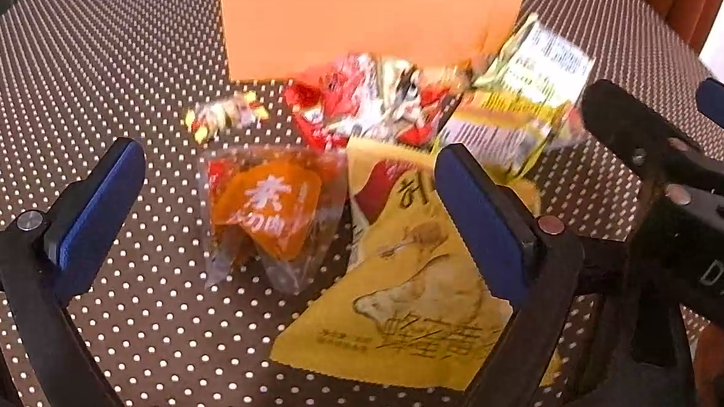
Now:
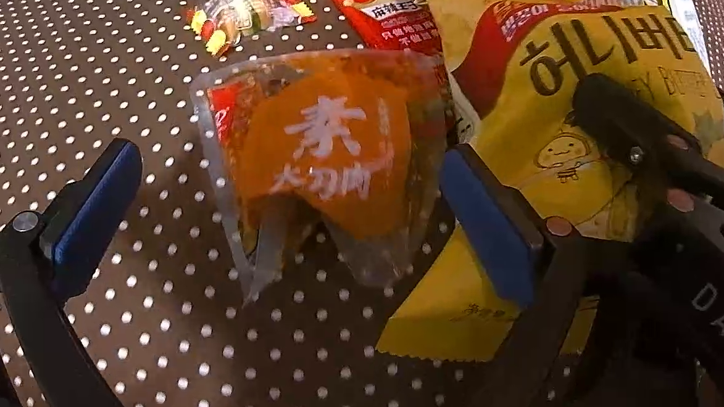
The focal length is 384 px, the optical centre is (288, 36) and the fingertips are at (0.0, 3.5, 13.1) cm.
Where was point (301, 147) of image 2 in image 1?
[249, 202]
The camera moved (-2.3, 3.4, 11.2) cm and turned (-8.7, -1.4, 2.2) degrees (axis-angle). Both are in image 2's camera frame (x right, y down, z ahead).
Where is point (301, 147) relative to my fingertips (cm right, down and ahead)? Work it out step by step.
In image 1: (249, 202)
Lens distortion: too large to triangulate
Depth by eye ≈ 11.5 cm
Right of the camera = (x - centre x) × depth / focal length = (301 - 288) × 11.5 / 384 = 0.4 cm
Down from the camera = (y - centre y) × depth / focal length = (147 - 36) × 11.5 / 384 = 3.3 cm
From the fingertips = (right, down, depth) - fingertips = (0.4, 3.3, 11.5) - (0.0, 3.5, 13.1) = (0.4, -0.2, -1.6) cm
Would the fingertips close on that exact spot? yes
